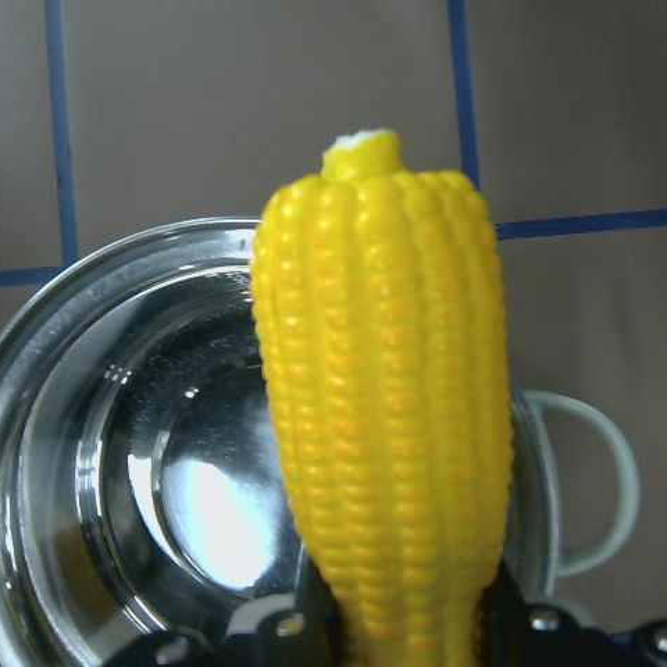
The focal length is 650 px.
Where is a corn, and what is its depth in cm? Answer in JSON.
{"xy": [377, 274], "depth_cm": 11.7}
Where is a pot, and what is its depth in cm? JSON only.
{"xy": [114, 507], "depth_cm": 33.3}
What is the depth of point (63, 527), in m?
0.302
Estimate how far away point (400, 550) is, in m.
0.126
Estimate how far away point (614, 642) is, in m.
0.111
